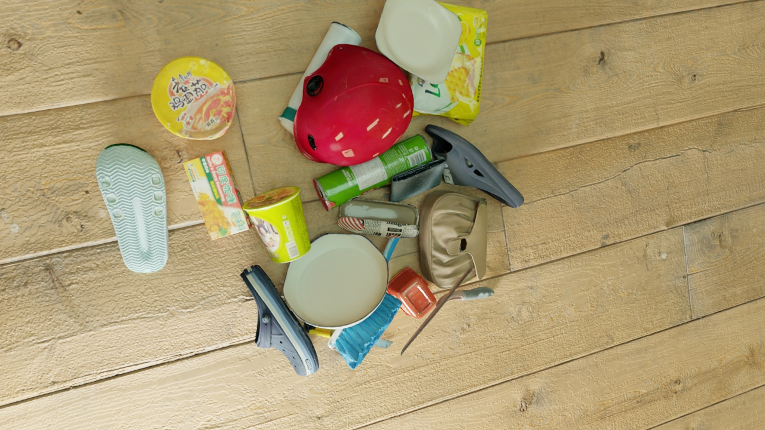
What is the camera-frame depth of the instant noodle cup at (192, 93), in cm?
97.0
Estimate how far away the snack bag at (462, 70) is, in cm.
111.0
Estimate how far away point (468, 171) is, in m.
1.092
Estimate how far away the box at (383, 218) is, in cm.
108.9
